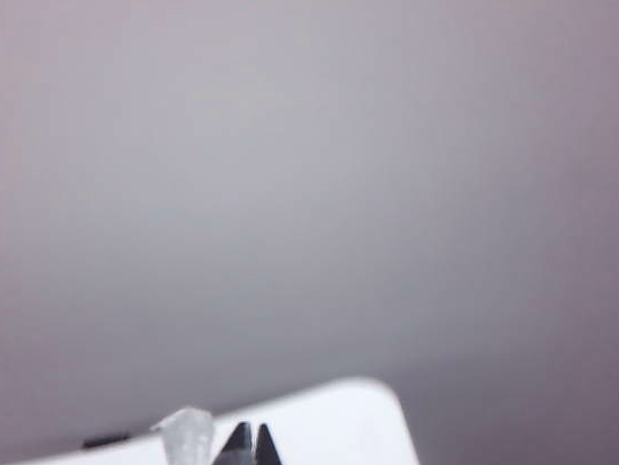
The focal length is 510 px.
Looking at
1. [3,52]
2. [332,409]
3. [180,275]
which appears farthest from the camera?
[180,275]

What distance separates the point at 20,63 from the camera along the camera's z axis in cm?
63.5

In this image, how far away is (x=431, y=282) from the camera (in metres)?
0.79

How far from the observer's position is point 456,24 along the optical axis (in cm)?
62.3

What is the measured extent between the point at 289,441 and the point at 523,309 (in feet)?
1.63

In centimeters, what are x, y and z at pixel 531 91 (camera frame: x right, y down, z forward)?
(28.0, -17.7, 65.6)

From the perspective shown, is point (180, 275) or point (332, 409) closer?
point (332, 409)

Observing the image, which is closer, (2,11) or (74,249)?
(2,11)

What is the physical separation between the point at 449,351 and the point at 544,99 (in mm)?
415

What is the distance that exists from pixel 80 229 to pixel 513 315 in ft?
2.20

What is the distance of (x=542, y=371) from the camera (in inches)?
34.02

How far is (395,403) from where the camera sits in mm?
481

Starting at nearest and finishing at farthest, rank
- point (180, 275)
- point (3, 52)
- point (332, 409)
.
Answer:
point (332, 409) < point (3, 52) < point (180, 275)

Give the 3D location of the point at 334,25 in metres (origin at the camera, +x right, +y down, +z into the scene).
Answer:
(0.030, -0.250, 0.623)

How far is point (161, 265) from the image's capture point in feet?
2.55

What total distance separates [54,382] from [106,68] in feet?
1.80

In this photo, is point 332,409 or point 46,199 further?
point 46,199

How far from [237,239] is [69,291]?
0.28 meters

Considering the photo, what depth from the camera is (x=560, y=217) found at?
0.73 meters

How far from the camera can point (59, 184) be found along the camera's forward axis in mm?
716

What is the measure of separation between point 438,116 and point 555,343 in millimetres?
432

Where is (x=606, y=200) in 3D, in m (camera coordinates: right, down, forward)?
(0.409, -0.044, 0.720)

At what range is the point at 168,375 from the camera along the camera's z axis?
87.3cm
